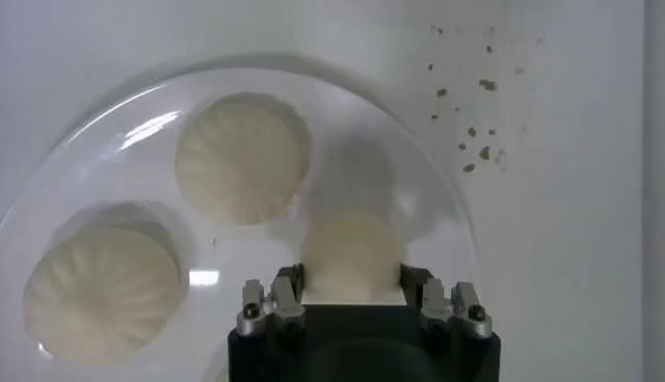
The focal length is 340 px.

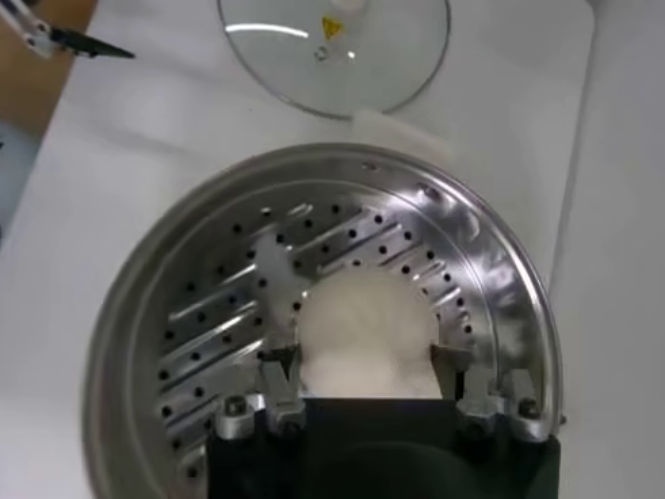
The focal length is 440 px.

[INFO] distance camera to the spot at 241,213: 13 inches
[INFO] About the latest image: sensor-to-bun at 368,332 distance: 9 inches
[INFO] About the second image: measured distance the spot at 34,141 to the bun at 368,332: 39 inches
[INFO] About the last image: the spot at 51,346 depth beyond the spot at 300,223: 3 inches
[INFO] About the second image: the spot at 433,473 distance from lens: 5 inches
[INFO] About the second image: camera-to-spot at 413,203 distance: 14 inches
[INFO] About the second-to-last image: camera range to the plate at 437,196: 10 inches
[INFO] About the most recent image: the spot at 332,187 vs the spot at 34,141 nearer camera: the spot at 332,187
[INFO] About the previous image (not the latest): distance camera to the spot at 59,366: 8 inches
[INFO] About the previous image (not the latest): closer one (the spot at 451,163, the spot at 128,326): the spot at 128,326
